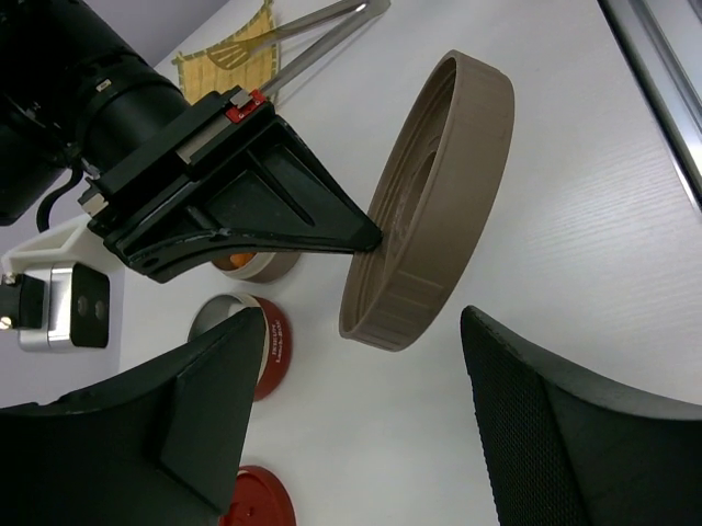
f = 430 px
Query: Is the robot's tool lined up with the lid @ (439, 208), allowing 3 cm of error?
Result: no
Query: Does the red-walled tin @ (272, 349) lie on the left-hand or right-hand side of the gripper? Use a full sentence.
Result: In this image, the red-walled tin @ (272, 349) sits on the gripper's left.
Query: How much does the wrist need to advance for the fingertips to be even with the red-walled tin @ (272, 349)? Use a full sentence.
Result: The gripper's remaining advance to be level with the red-walled tin @ (272, 349) is 0.125 m.
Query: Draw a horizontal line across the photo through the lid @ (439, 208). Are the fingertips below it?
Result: Yes.
